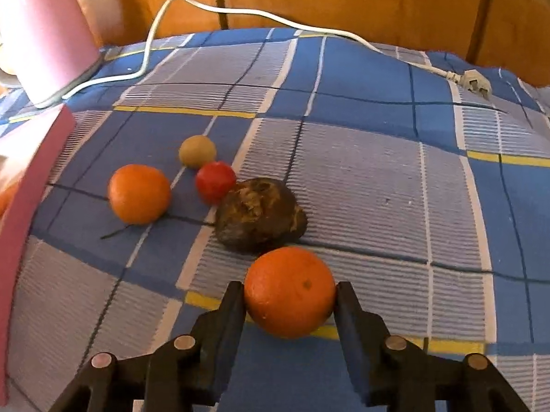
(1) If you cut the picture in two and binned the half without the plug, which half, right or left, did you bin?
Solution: left
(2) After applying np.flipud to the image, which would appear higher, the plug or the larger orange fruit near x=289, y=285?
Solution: the larger orange fruit
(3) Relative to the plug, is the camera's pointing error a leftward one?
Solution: yes
